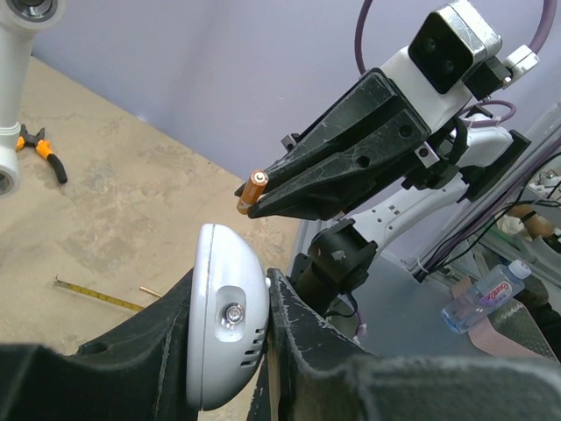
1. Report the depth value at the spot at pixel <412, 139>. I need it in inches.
9.6
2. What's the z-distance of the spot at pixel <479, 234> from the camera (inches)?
31.5
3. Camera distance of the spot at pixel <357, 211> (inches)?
30.1
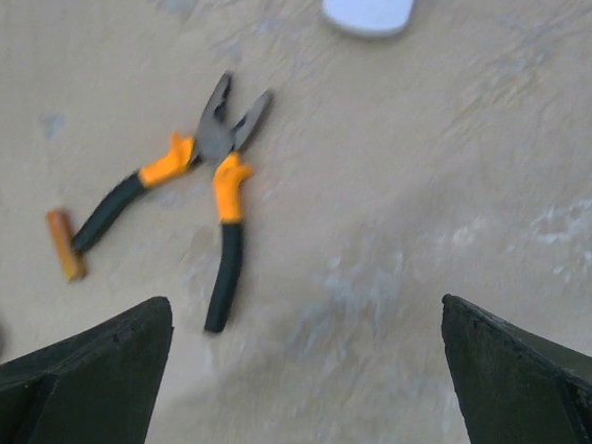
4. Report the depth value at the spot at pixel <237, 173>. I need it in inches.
9.7
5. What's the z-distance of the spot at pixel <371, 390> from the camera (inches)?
9.1
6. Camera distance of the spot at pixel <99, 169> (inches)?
11.0
